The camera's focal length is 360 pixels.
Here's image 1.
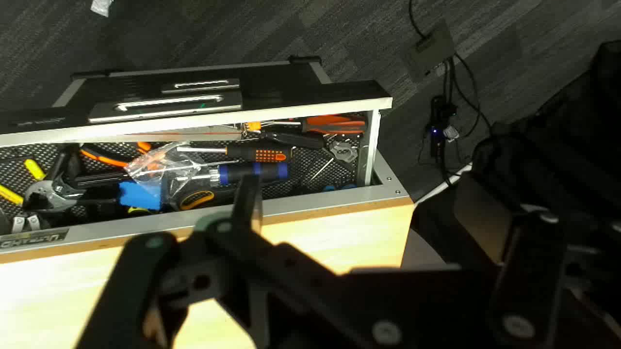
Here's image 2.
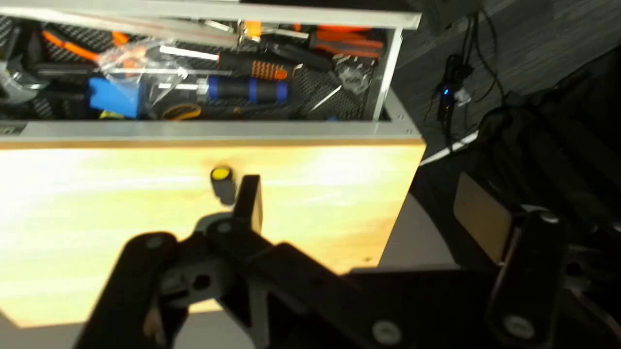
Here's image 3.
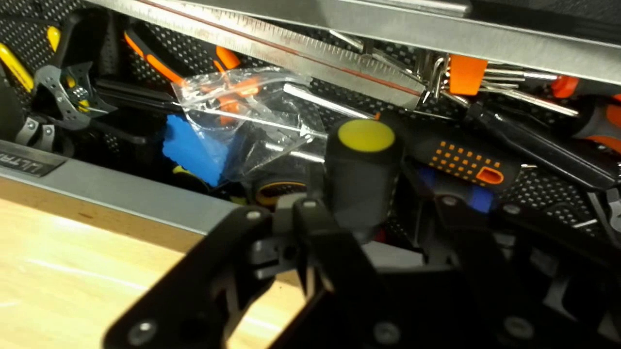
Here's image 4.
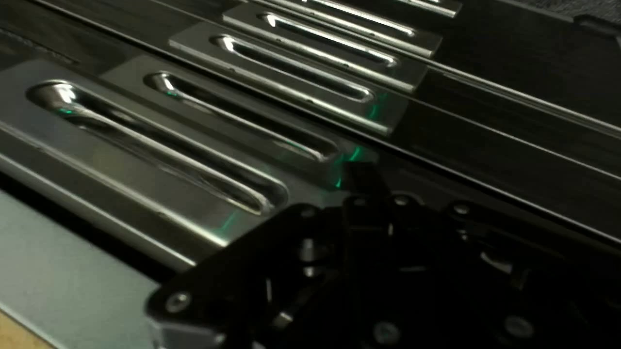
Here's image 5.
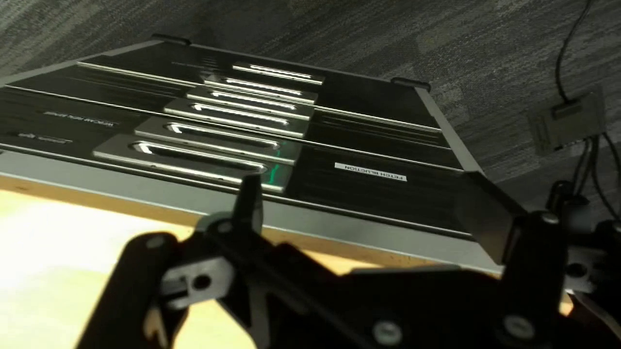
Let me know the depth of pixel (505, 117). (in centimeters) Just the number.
121.0
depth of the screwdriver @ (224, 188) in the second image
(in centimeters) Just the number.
51.4
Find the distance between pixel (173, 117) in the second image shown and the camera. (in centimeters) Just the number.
55.7
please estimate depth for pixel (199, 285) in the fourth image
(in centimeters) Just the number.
8.6
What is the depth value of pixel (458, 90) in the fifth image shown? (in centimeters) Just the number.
118.7
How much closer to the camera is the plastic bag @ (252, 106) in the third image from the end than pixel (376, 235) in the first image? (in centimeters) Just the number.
33.5
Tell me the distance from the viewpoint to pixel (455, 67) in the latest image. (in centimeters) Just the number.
115.5
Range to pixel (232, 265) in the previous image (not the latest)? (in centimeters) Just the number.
9.3
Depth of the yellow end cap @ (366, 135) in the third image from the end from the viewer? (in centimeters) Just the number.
15.0
